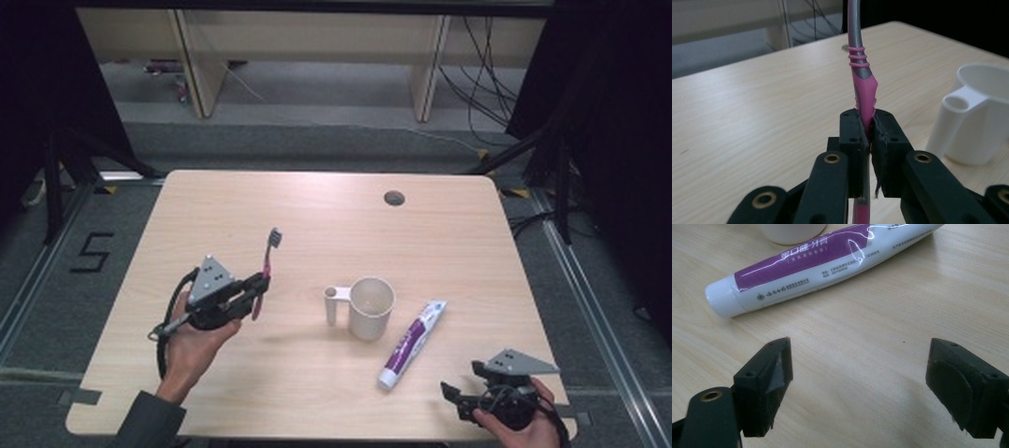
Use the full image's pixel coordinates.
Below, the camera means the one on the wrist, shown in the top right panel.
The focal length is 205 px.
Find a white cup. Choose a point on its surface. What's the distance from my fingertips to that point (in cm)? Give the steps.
Where the fingertips would meet: at (865, 125), depth ≈ 11.4 cm
White cup: at (985, 119), depth ≈ 19.2 cm
Ahead = object depth - fingertip depth = 19.2 - 11.4 = 7.8 cm
Right of the fingertips ≈ 12.1 cm
Down from the fingertips ≈ 0.0 cm
Straight-line distance = √(ahead² + right² + down²) = √(7.8² + 12.1² + 0.0²) = 14.4 cm
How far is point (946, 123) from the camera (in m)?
0.18
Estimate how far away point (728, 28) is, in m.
1.37
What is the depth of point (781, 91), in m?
0.35
